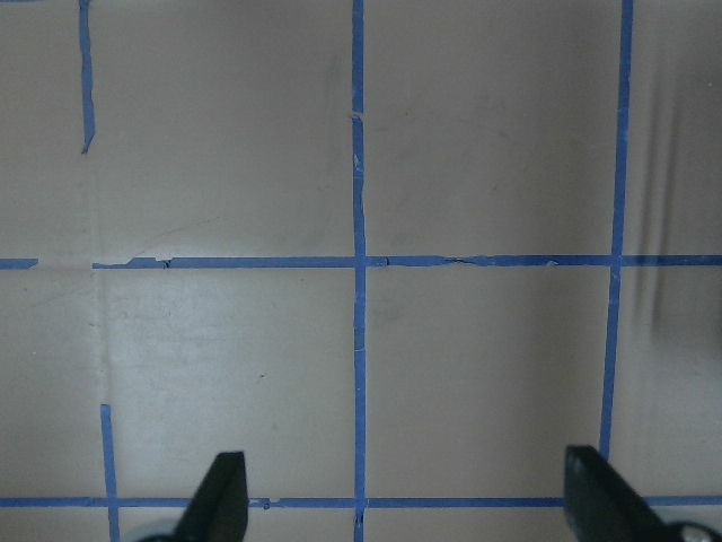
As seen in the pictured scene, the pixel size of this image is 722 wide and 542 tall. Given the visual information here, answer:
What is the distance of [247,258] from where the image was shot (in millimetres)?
489

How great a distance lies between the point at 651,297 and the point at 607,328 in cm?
4.9

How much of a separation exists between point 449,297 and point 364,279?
0.266 feet

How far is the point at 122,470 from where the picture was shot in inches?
20.32

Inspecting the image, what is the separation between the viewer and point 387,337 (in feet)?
1.631

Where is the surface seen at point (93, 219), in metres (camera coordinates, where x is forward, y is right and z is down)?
(0.485, -0.250, -0.048)

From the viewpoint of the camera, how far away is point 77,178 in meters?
0.481

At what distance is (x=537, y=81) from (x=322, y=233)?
23.5cm

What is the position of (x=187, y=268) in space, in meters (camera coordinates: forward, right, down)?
(0.490, -0.164, -0.003)

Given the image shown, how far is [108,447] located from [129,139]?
0.975ft

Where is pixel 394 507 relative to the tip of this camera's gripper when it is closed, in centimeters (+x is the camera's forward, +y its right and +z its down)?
(35.9, 1.9, 17.6)

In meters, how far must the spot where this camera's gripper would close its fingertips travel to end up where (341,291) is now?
0.336

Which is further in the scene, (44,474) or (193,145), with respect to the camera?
(44,474)

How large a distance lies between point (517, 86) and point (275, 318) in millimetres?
305

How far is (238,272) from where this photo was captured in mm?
491

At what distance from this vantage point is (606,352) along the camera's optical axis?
19.60 inches

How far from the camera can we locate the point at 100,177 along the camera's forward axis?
18.91 inches

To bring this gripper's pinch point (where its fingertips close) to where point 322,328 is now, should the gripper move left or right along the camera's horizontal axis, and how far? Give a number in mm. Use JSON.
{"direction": "left", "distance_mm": 51}

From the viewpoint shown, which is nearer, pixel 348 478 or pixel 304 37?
pixel 304 37

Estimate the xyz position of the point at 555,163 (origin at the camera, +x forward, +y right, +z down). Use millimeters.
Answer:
(476, 174, -98)

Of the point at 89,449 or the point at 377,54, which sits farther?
the point at 89,449

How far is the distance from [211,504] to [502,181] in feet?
1.369

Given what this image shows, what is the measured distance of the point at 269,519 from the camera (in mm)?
522

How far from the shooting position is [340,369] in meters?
0.502

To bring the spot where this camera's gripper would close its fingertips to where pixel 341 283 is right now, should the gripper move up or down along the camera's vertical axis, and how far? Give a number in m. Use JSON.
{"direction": "up", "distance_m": 0.046}
